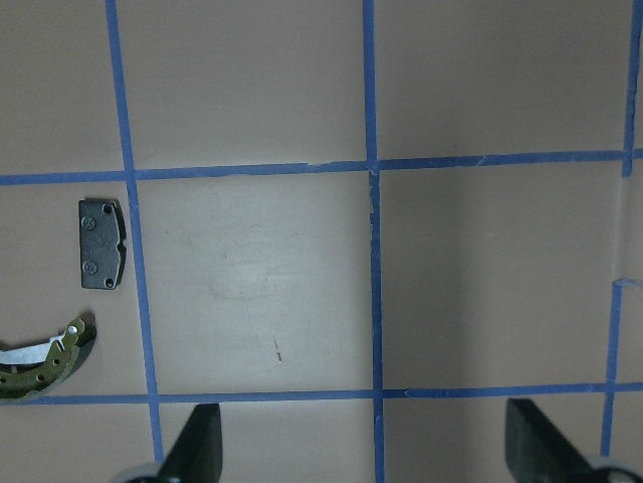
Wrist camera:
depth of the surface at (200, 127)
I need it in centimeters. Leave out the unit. 45
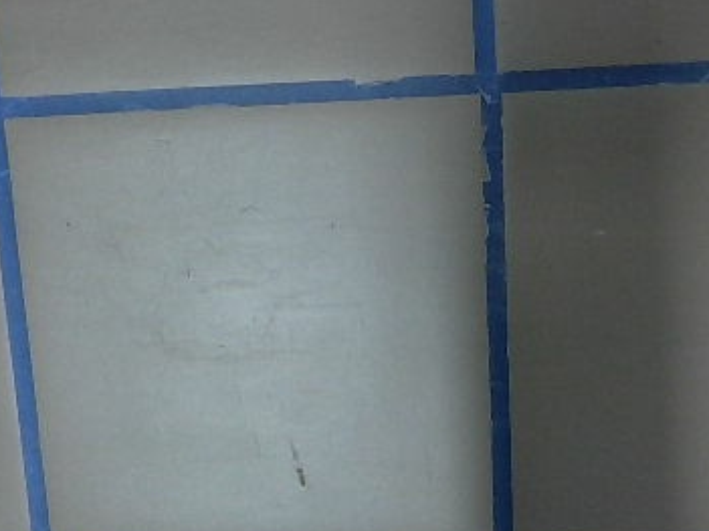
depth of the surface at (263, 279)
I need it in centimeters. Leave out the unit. 47
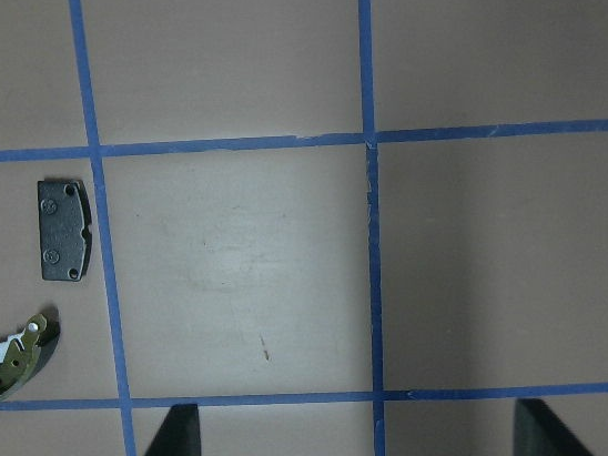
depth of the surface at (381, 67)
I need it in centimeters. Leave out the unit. 43
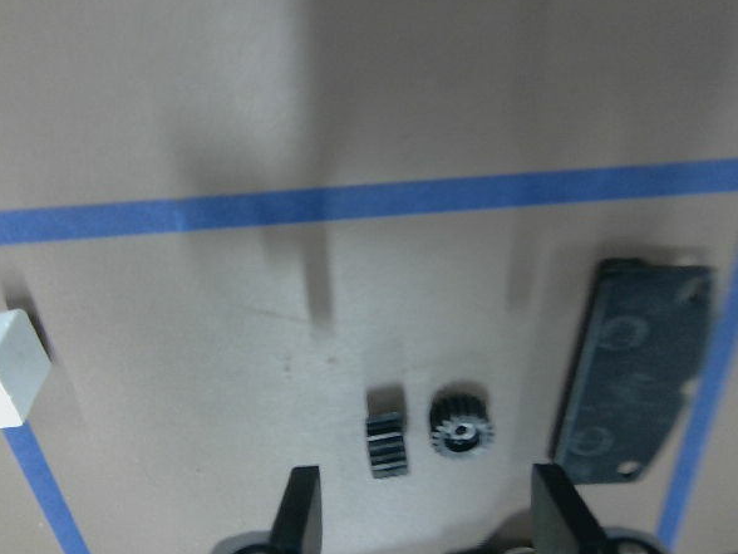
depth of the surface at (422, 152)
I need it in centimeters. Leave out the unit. 16
